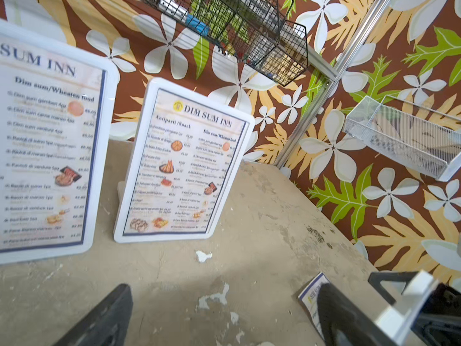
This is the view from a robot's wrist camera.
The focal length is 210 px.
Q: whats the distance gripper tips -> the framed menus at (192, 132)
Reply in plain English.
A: The framed menus at (192, 132) is 23.0 cm away.
